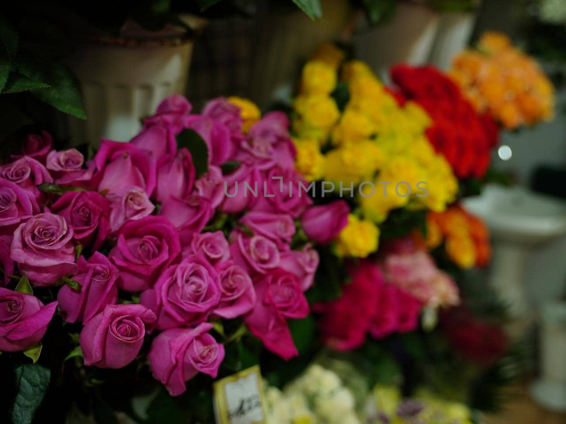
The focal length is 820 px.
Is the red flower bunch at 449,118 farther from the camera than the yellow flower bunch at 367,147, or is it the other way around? The red flower bunch
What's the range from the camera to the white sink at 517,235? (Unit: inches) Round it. 157 inches
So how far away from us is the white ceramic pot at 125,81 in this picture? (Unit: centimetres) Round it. 138 centimetres
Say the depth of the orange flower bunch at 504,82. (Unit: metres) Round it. 1.99 metres
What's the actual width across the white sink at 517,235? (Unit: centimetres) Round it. 54 centimetres
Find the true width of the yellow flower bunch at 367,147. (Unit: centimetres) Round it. 33 centimetres
